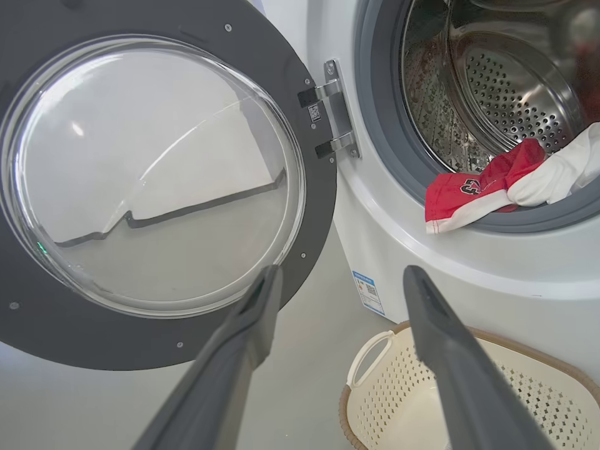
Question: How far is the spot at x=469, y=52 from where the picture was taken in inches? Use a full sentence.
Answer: The distance from the camera to the spot at x=469, y=52 comes out to 20.2 in.

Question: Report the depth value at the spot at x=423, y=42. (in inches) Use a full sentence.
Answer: The z-distance from the camera to the spot at x=423, y=42 is 19.8 in.

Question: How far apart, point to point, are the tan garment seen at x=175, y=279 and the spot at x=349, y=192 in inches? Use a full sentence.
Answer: I can't find the tan garment in this picture.

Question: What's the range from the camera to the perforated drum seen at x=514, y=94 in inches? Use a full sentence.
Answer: Along the camera's viewing axis, the perforated drum seen at x=514, y=94 is 19.7 in out.

